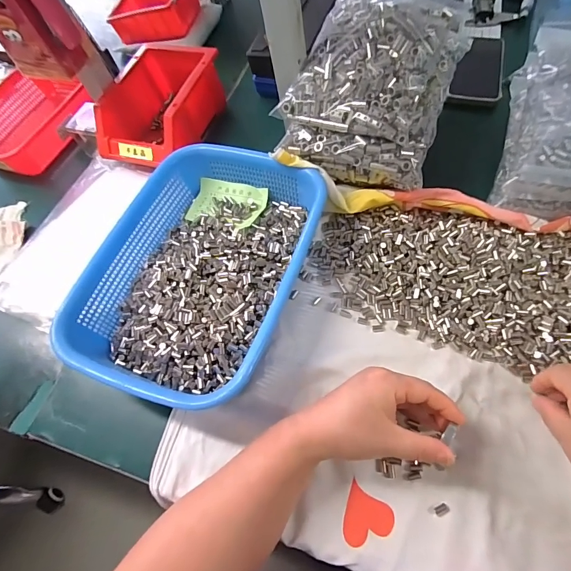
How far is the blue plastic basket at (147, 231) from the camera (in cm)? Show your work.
Opposite edges: (243, 149), (135, 396)
True span ≈ 29.5 cm
Span in the image = √((243 - 135)² + (396 - 149)²) = 270 px
Focal length ≈ 370 px
Distance = focal length × true span / span in the image = 370 × 29.5 / 270 = 40.4 cm
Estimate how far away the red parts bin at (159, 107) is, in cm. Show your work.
Opposite edges: (93, 105), (226, 105)
True span ≈ 19.3 cm
Span in the image = 226 - 93 = 133 px
Distance = focal length × true span / span in the image = 370 × 19.3 / 133 = 53.7 cm
